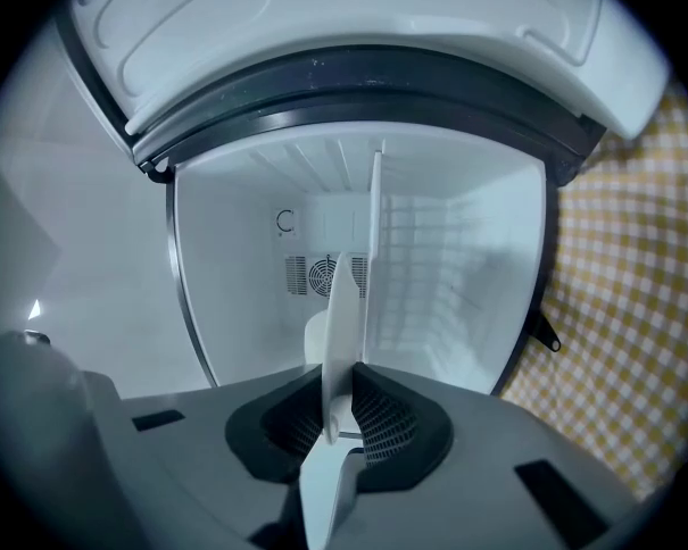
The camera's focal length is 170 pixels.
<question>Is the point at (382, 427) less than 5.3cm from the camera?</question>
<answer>no</answer>
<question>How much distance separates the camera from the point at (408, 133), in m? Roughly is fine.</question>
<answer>Its depth is about 0.12m.</answer>
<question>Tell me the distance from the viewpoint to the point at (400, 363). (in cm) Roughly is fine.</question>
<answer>35cm or so.</answer>
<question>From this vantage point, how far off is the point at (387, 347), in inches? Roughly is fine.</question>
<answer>15in or so.</answer>
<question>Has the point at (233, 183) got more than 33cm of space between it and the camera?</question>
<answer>no</answer>
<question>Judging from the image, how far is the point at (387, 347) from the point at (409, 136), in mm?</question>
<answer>Somewhere around 399mm.</answer>
